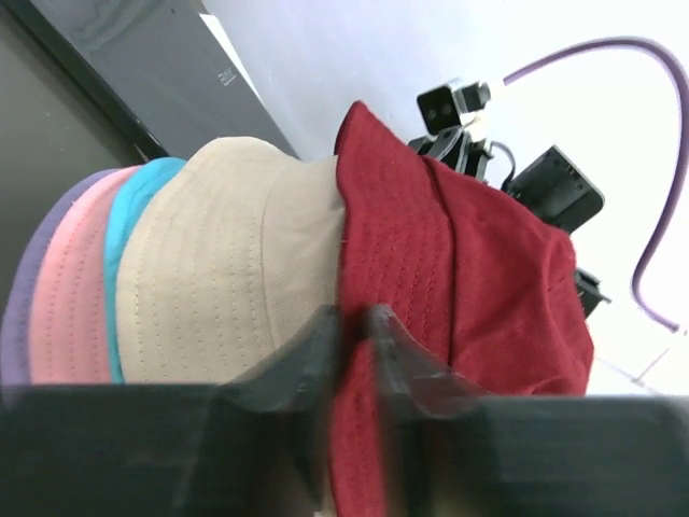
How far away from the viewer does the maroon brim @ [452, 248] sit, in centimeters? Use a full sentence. The depth of the maroon brim @ [452, 248] is 16.0 centimeters.
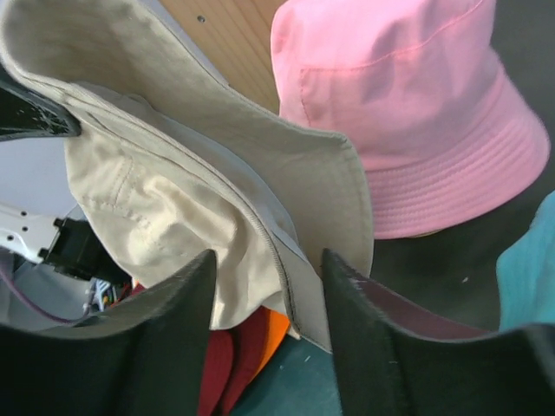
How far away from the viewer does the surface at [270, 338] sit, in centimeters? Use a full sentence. The depth of the surface at [270, 338] is 36.9 centimeters.
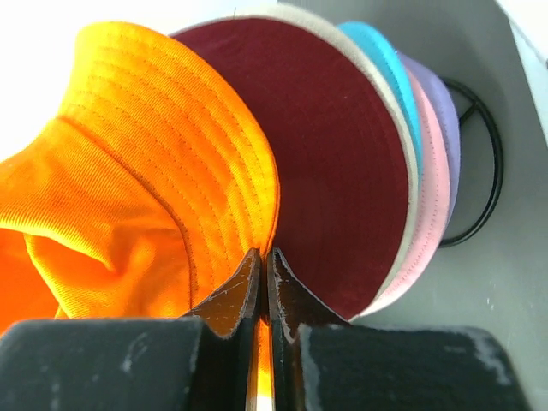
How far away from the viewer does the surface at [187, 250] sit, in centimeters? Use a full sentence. The depth of the surface at [187, 250] is 14.4 centimeters.
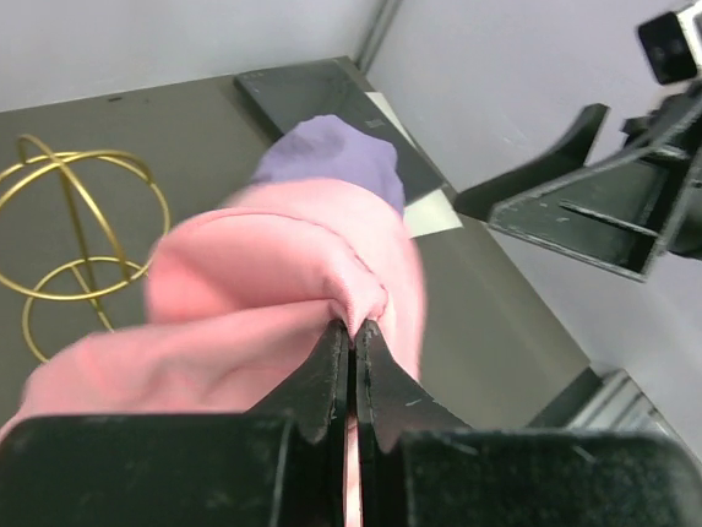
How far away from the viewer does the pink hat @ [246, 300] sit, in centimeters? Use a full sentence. The depth of the pink hat @ [246, 300] is 16.5 centimeters.
